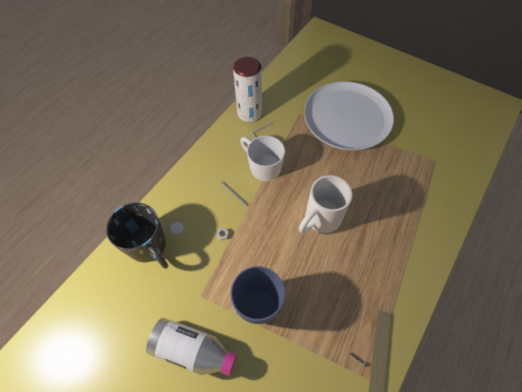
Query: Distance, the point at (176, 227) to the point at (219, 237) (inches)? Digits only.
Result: 3.3
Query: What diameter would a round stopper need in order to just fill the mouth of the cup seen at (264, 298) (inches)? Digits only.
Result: 2.9
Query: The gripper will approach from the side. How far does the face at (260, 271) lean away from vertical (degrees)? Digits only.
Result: 3
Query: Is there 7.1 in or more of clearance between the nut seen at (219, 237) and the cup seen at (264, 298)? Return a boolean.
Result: false
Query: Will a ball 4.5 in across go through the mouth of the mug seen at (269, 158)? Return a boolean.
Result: false
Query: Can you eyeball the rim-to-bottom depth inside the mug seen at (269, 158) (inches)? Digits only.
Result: 2.1
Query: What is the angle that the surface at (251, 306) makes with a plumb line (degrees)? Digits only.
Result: 90
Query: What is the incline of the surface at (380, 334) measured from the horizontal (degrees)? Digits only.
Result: 0
